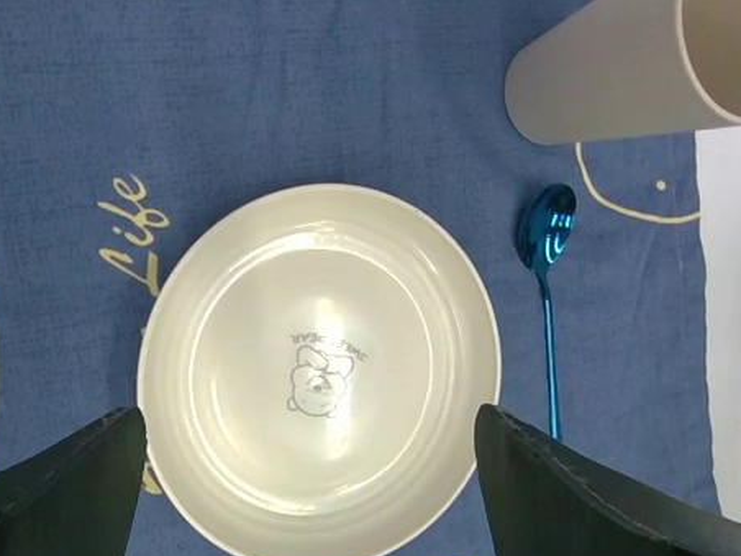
Input: If the cup near (x=656, y=48) were perfectly sharp in this shot, would any blur on the spoon near (x=548, y=307) come from it being in front of the focus or behind the focus?
[1] behind the focus [2] in front of the focus
Output: 1
Input: Should a rope on the spoon near (x=548, y=307) be pulled rightwards to centre it in the frame?
[1] yes [2] no
Output: 2
